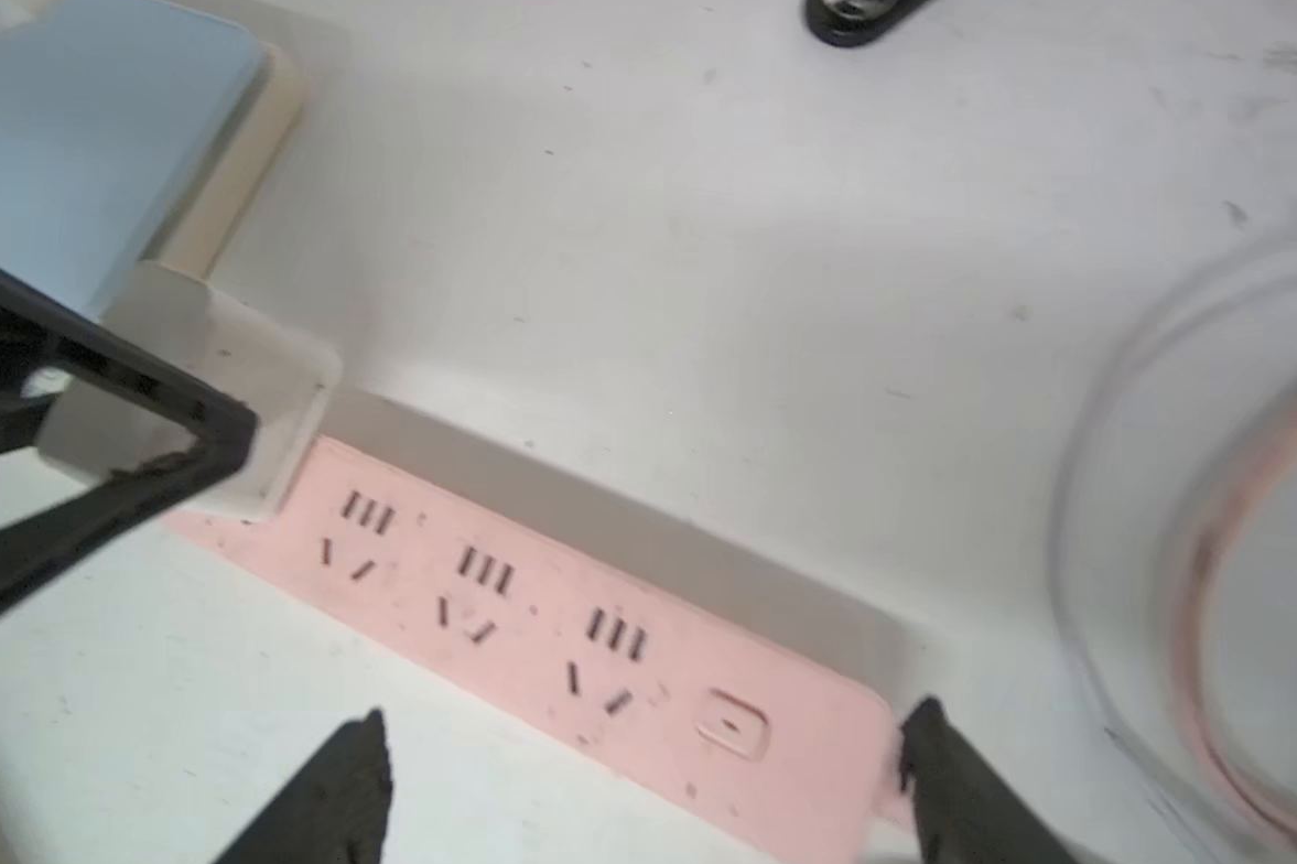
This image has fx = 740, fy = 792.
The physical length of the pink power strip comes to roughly 18.6 centimetres.
